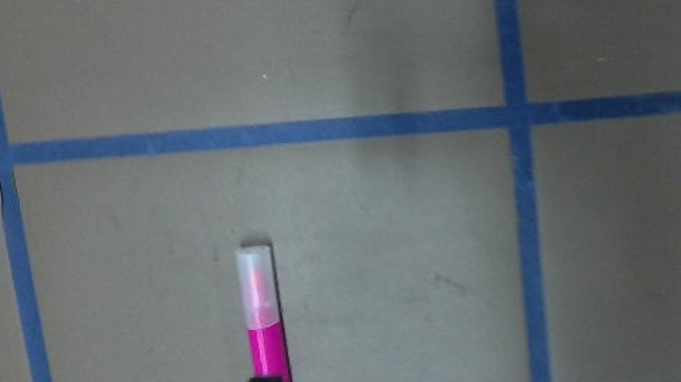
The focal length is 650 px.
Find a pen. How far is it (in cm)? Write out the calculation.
Position in the image: (252, 259)
Endpoints: (254, 370), (288, 365)
Span in pixels = sqrt((288 - 254)^2 + (370 - 365)^2) = 34 px
Real span: about 1.5 cm
Distance = focal length * real span / span in pixels = 650 * 1.5 / 34 = 28.7 cm
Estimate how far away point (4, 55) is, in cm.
29.3
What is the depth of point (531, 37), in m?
0.283
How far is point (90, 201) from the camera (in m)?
0.300
